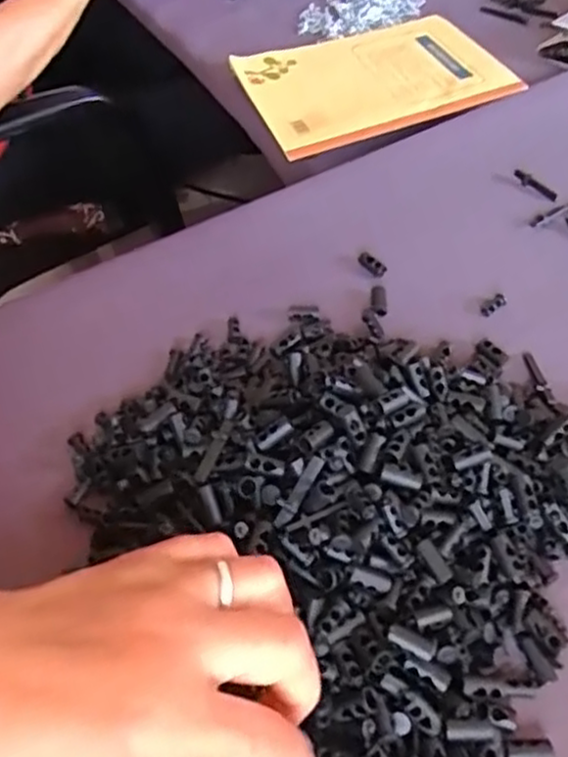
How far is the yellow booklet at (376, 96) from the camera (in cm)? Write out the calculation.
Opposite edges: (256, 111), (500, 62)
Actual size ≈ 21.1 cm
Apparent size = sqrt((500 - 256)^2 + (111 - 62)^2) = 249 px
Focal length ≈ 710 px
Depth = focal length * actual size / apparent size = 710 * 21.1 / 249 = 60.2 cm
